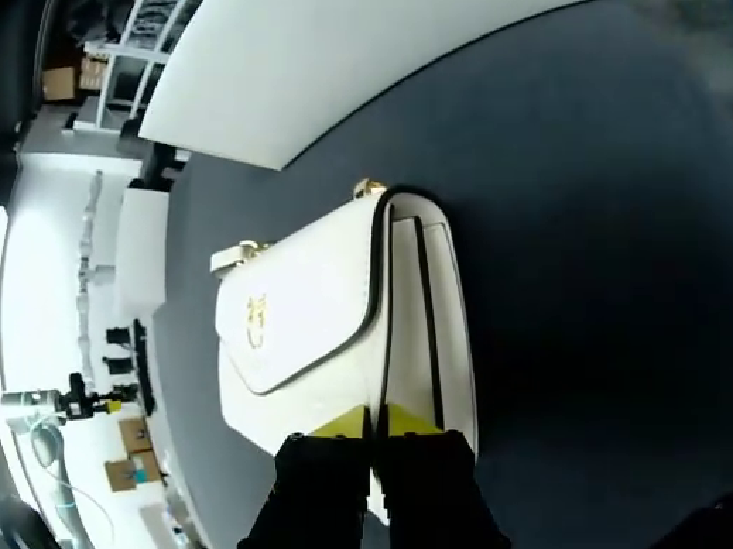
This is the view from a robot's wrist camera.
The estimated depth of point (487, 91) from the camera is 142 millimetres.
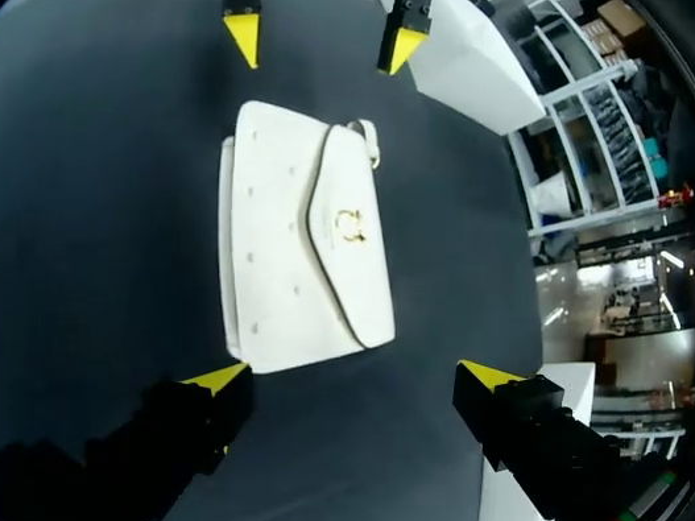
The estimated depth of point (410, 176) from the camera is 356 millimetres.
